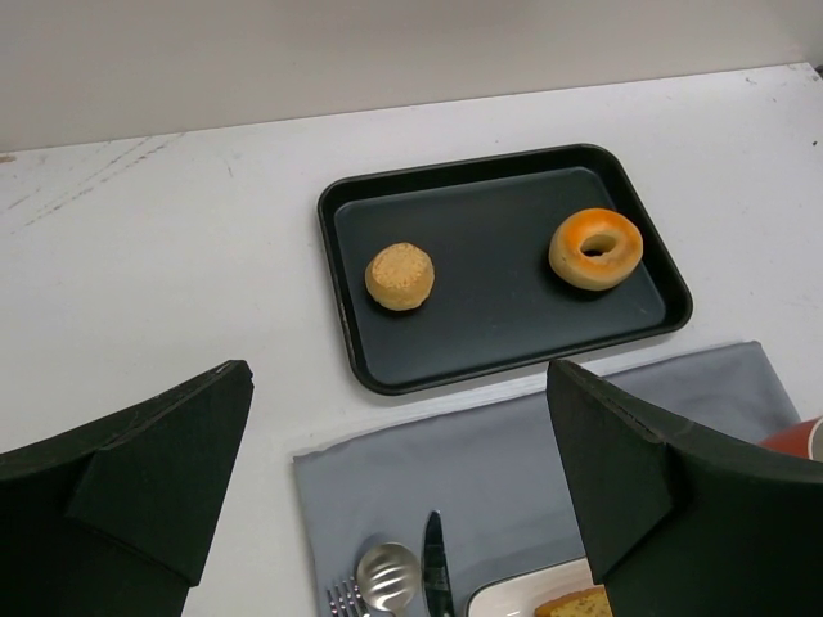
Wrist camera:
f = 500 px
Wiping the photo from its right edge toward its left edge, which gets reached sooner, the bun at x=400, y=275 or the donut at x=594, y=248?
The donut
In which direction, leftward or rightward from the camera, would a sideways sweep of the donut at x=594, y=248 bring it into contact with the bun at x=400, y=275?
Leftward
